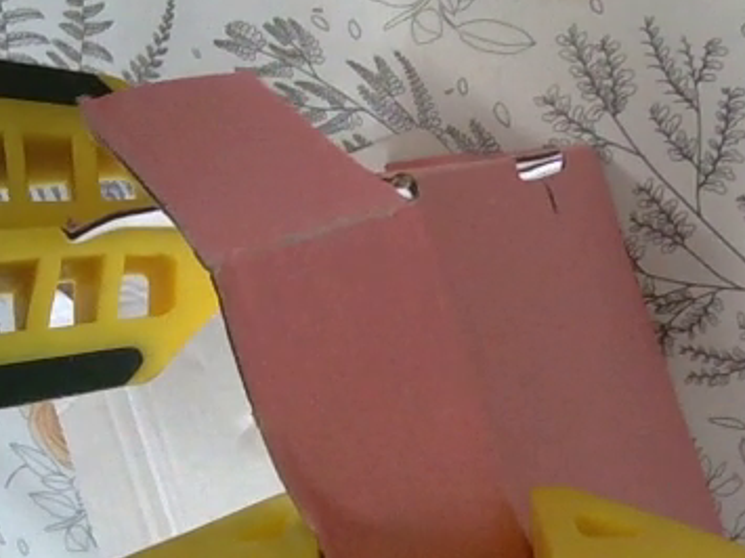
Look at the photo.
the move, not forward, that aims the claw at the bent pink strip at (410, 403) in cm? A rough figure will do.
0 cm to the left / 2 cm up
